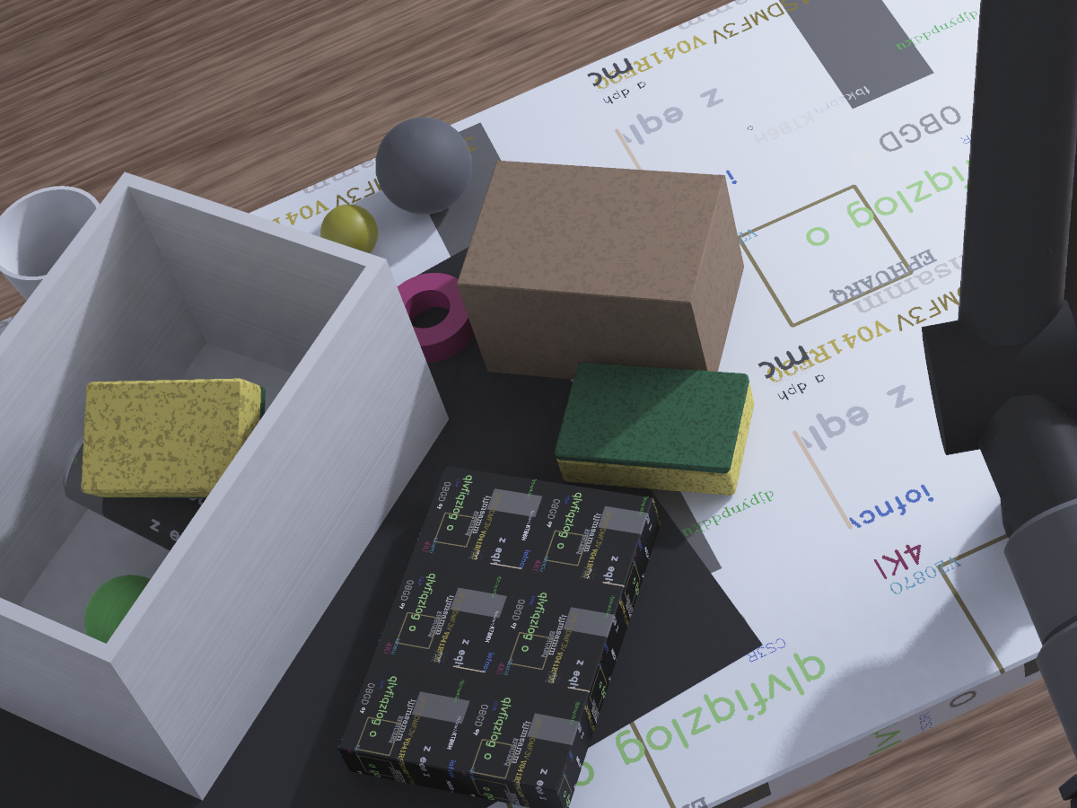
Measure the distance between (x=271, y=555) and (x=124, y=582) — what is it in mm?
110

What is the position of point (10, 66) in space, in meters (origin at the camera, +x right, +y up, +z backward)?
(-0.607, 0.387, -2.932)

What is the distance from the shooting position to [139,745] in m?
1.51

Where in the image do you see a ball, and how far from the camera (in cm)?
(351,227), 173.3 cm

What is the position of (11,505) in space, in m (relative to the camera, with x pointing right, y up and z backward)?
(-0.332, -0.064, -1.606)

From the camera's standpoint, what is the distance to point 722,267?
163.5cm

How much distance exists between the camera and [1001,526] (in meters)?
1.54

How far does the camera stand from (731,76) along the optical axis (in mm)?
1794

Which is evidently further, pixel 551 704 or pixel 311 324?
pixel 311 324

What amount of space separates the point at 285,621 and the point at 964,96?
0.59 meters

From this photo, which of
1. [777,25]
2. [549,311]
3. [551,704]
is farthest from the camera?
[777,25]

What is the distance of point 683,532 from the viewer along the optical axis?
1.58m

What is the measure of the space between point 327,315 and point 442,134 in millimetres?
187

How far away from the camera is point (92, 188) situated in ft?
9.17

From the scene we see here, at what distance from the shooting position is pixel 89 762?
5.155 ft

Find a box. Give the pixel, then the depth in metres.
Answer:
[502, 638], 1.527 metres

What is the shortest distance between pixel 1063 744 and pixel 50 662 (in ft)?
3.41

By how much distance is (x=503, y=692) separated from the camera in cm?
150.6
